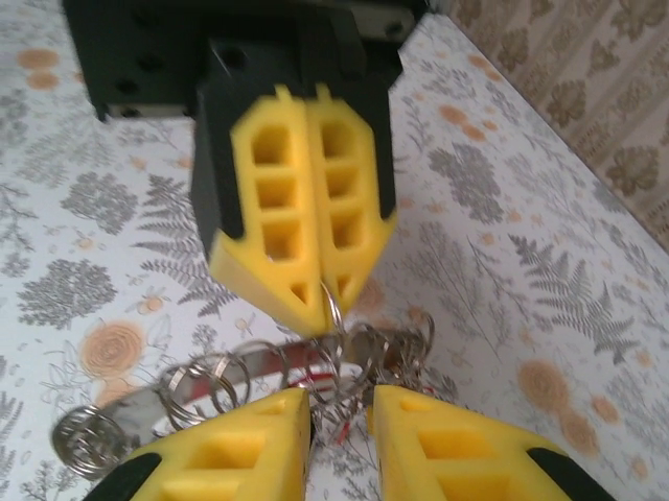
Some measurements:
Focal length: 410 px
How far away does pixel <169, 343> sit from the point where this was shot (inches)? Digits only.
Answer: 11.6
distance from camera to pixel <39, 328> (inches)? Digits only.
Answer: 11.1
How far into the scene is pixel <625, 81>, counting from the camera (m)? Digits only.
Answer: 0.524
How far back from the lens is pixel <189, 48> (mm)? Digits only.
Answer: 106
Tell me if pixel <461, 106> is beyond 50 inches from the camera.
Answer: No
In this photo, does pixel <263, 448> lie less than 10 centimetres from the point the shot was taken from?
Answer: Yes
